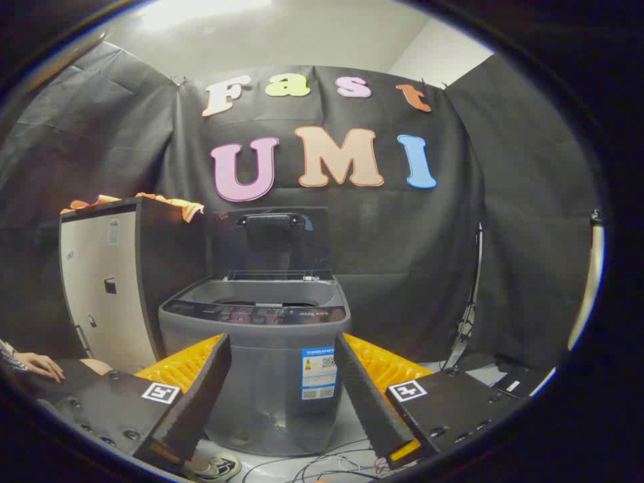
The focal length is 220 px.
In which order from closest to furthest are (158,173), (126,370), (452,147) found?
(126,370) < (158,173) < (452,147)

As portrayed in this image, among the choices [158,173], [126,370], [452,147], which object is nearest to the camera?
[126,370]

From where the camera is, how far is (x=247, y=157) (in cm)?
78.0

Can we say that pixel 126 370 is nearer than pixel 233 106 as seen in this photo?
Yes

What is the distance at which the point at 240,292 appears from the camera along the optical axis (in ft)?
1.531

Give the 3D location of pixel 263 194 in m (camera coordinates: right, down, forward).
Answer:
(-0.213, -0.201, 0.778)

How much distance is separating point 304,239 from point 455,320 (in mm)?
861

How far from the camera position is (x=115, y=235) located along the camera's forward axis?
0.883 ft

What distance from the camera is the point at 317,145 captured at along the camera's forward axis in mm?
783

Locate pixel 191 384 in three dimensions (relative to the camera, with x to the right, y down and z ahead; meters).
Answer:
(-0.055, 0.075, 0.065)

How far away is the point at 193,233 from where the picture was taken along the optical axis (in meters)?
0.497

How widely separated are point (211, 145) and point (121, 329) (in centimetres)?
85.8

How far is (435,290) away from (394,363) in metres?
0.877

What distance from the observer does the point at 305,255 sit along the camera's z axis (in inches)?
30.89

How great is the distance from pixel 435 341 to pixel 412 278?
0.424 m

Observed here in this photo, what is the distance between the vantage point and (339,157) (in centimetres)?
79.0

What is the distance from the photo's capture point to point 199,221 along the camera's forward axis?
531 millimetres

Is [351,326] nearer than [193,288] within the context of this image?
Yes

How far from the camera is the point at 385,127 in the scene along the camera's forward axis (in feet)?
2.687

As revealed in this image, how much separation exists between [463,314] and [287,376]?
97.6 centimetres

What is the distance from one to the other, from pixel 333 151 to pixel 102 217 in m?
0.783

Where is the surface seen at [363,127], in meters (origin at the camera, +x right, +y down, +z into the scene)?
(0.195, -0.553, 0.807)
